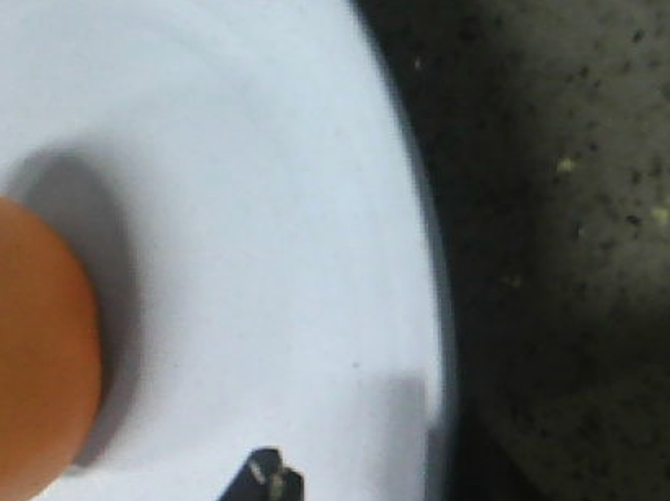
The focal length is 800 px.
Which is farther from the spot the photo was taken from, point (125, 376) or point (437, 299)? Point (125, 376)
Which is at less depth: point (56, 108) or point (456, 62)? Point (456, 62)
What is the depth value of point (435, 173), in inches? 5.9 inches
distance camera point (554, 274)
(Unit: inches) 5.4 inches
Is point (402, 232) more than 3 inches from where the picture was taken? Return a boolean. True
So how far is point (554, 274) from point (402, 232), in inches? 1.1 inches
